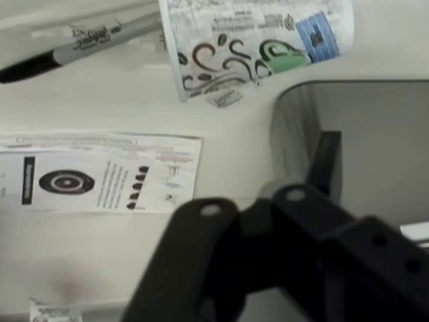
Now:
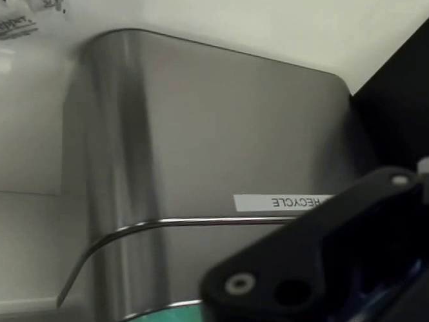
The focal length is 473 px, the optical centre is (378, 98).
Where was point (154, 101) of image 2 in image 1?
hidden
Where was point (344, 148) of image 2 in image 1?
out of view
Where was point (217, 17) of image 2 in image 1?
[370, 58]
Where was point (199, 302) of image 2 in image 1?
on the gripper
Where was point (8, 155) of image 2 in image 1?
[241, 175]
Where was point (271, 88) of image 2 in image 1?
[424, 111]
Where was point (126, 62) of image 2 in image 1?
[307, 114]
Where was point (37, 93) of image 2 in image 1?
[252, 134]
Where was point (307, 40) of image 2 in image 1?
out of view
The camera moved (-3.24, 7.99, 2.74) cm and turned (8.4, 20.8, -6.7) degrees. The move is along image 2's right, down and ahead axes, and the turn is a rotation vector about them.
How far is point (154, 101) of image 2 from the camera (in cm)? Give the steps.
In image 1: hidden, so can't triangulate
Depth ≈ 31.3 cm
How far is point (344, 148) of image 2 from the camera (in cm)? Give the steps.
In image 1: out of view, so can't triangulate
Depth ≈ 40.0 cm
